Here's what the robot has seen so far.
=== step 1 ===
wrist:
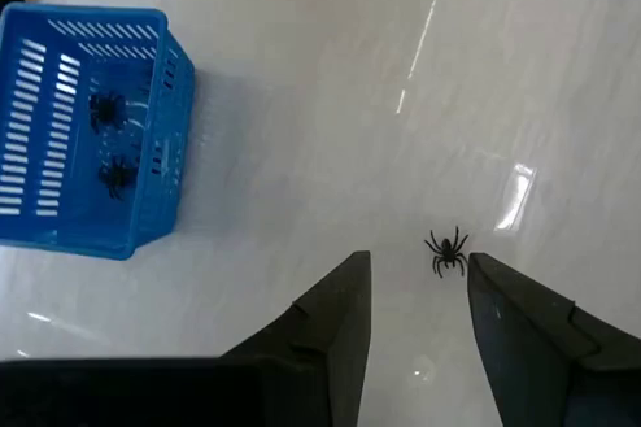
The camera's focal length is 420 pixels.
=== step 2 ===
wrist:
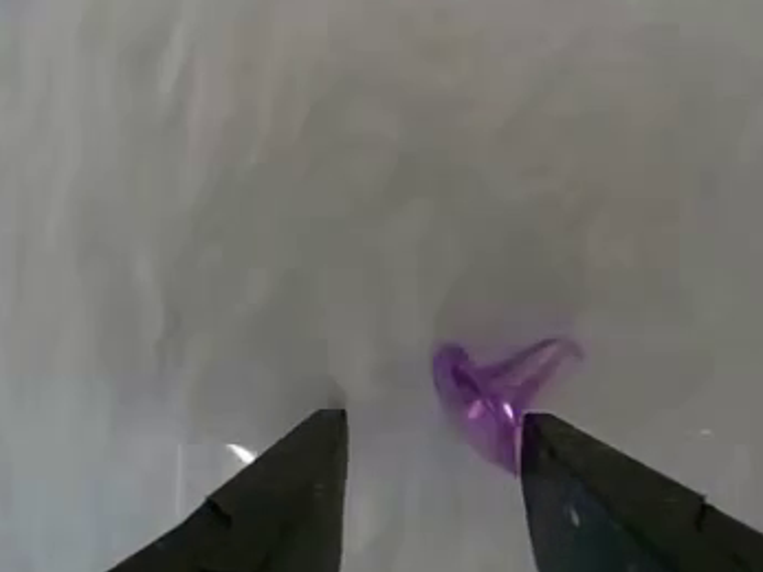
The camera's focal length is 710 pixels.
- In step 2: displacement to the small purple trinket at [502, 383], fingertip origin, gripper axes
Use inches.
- right: 0.4 inches, up: 0.3 inches, forward: 0.2 inches
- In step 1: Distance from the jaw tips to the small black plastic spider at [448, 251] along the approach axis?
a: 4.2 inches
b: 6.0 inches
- b
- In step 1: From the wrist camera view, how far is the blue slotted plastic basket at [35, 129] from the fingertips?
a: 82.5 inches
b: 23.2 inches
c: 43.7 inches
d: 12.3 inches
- d
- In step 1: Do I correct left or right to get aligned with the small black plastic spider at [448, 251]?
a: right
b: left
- a
